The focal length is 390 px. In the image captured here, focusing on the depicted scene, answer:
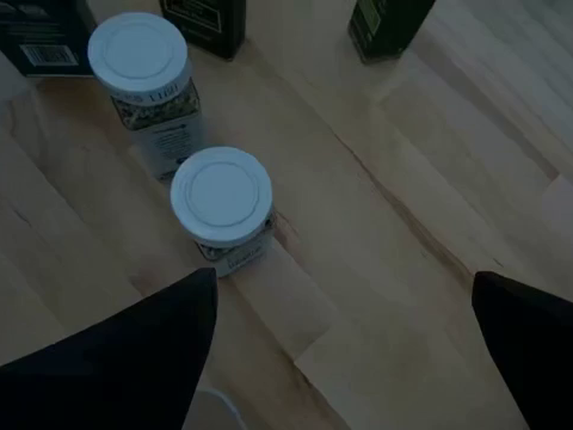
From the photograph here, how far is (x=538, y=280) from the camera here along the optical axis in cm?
29.6

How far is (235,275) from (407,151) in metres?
0.169

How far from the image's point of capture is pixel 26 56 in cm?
27.4

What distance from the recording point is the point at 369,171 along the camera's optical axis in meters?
0.304

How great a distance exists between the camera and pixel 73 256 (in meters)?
0.263

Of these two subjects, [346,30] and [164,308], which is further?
[346,30]

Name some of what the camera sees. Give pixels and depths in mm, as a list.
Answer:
- white-lidded jars [223, 196]: 175 mm

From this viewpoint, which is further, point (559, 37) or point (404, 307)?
point (559, 37)

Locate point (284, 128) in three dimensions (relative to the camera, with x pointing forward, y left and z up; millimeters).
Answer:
(306, 1, 68)

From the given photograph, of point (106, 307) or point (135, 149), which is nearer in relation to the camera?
point (106, 307)

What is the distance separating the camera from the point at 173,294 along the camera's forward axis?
0.288ft

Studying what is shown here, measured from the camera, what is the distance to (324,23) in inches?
13.29

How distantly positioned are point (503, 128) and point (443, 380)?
221 mm

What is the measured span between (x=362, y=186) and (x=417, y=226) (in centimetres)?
5.3

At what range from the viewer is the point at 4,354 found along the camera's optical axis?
0.244 m

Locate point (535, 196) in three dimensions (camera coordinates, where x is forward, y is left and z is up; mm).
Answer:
(316, -213, 16)

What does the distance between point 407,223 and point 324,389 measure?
0.136 meters

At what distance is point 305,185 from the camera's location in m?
0.295
